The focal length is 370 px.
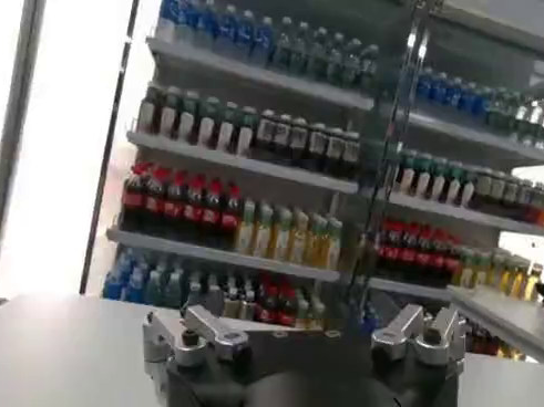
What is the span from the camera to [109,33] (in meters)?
1.80

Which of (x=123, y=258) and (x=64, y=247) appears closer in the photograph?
(x=123, y=258)

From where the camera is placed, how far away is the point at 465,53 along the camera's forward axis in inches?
64.67

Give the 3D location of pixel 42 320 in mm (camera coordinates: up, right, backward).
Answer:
(-161, -316, -502)

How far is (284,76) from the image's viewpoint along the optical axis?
1408 mm

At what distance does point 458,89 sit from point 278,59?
791 millimetres

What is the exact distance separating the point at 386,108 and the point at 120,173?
112.9 centimetres

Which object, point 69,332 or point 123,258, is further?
point 123,258

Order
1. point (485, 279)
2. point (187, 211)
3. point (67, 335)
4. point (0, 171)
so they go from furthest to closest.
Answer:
1. point (0, 171)
2. point (485, 279)
3. point (187, 211)
4. point (67, 335)

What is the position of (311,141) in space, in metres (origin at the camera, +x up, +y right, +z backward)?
(0.246, 0.158, -1.447)

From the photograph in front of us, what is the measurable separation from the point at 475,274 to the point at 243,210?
3.445 ft

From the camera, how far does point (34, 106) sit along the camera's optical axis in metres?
1.81

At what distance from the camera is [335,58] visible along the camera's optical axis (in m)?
1.46

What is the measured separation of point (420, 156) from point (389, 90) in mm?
329

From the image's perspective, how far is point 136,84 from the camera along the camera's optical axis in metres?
1.52

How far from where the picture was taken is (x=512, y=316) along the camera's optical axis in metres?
1.13

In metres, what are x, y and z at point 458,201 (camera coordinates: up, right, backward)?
(0.007, 0.816, -1.582)

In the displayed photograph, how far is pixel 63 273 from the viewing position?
1.88 metres

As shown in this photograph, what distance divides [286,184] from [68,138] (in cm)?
111.2

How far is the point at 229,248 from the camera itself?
139.5 centimetres

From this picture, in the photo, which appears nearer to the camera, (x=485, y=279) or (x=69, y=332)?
(x=69, y=332)

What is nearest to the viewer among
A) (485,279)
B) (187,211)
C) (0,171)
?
(187,211)

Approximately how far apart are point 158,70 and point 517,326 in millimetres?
1635
